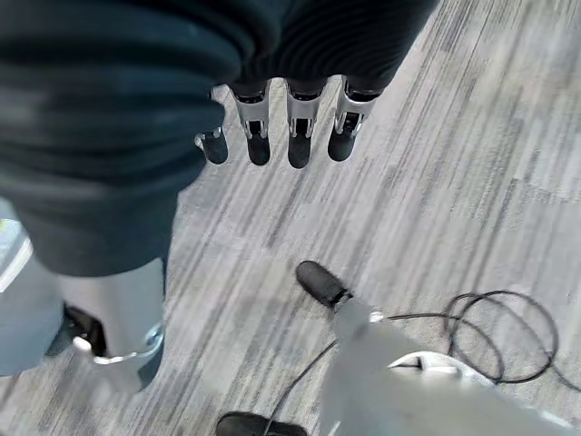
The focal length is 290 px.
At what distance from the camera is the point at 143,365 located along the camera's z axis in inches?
3.29

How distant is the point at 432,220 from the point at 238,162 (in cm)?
47.1

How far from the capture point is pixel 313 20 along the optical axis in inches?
2.55

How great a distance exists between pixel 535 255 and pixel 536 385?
10.69 inches

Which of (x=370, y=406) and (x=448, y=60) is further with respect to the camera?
(x=448, y=60)

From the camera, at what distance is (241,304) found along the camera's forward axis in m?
0.647

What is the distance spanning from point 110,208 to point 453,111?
818 mm

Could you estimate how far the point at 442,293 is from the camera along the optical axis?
62.5 cm

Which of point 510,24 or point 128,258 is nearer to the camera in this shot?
point 128,258

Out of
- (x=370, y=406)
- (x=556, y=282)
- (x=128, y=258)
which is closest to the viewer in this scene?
(x=128, y=258)

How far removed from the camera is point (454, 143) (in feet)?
2.186

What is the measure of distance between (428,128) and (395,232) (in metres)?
0.261

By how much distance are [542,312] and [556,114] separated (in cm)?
45.5

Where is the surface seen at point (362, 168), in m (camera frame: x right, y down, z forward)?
(0.204, -0.148, 0.673)

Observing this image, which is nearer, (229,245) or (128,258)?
(128,258)

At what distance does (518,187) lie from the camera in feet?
2.106

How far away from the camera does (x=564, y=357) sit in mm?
588

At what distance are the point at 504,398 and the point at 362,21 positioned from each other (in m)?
0.191

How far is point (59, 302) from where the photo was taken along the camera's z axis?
1.752ft

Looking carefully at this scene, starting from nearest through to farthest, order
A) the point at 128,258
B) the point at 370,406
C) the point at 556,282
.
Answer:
the point at 128,258 < the point at 370,406 < the point at 556,282

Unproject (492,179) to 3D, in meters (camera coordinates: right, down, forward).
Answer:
(0.491, -0.117, 0.649)

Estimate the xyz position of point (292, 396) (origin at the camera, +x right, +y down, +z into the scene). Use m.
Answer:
(0.036, 0.352, 0.611)

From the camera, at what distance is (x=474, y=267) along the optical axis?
62.8 centimetres
